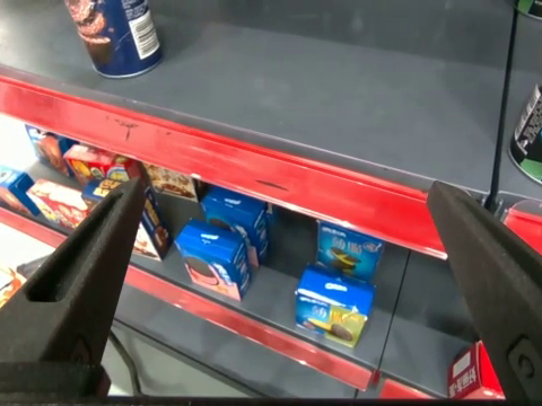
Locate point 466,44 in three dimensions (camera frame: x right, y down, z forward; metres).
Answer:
(0.170, -0.138, 0.324)

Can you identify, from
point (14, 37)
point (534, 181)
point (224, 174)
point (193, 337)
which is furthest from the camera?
point (193, 337)

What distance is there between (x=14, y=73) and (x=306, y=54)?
0.276 meters

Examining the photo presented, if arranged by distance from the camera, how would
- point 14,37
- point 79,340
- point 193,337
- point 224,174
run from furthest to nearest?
point 193,337 > point 14,37 > point 224,174 > point 79,340

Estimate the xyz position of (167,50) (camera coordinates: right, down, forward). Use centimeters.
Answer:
(-9.8, -14.5, 34.9)

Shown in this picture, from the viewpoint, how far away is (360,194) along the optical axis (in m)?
0.252

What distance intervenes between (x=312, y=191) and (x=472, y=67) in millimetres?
175

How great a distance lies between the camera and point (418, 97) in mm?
286

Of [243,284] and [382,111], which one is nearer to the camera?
[382,111]

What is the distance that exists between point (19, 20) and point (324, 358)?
0.589 metres

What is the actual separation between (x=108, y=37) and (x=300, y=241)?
45.3cm

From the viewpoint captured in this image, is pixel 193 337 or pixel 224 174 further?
pixel 193 337

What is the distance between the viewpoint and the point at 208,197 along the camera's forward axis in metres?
0.588

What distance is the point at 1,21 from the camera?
40.5cm

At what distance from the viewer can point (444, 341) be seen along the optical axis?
1.820 ft

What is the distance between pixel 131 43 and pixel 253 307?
425mm

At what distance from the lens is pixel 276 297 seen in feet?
1.971

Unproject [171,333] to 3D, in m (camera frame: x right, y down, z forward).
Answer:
(-0.243, 0.316, 0.895)

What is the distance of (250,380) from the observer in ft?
2.684

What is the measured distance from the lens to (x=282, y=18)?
37.0cm

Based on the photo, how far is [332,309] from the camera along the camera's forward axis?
0.488 metres

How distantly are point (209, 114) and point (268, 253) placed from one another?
39.4 centimetres

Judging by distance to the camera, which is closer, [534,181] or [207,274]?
[534,181]
